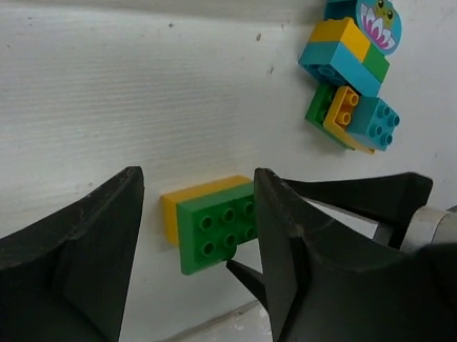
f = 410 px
<question>How far is the yellow lego at 342,31 from where the fingertips are in centimeters? No need to be exact.</question>
<answer>20 cm.</answer>
<question>At what distance from the camera does the yellow brick at 172,199 appear in centimeters? No need to be exact.</question>
<answer>26 cm.</answer>
<question>How big is the gap between the gripper tips and the green lego at 216,222 in centimeters? No need to be exact.</question>
<answer>10 cm.</answer>
